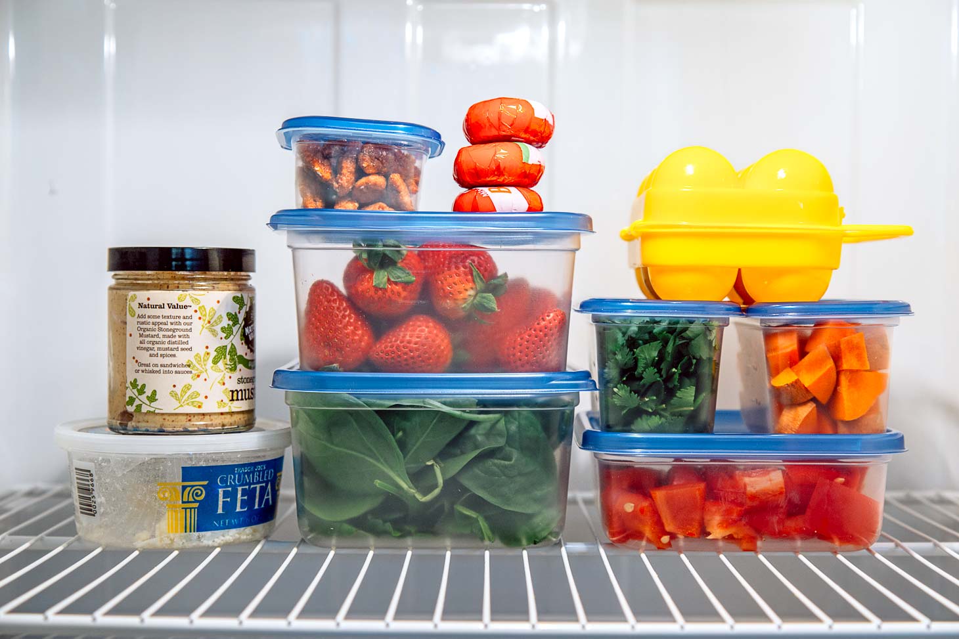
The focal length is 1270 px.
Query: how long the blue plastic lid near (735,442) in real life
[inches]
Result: About 6.1 inches.
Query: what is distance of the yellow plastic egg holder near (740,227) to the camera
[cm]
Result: About 62.7 centimetres.
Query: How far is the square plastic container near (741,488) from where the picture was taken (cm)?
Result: About 60.5 centimetres.
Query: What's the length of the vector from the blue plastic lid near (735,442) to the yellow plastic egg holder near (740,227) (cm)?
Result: About 10.7 centimetres.
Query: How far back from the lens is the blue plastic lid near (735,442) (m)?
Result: About 0.602 metres.
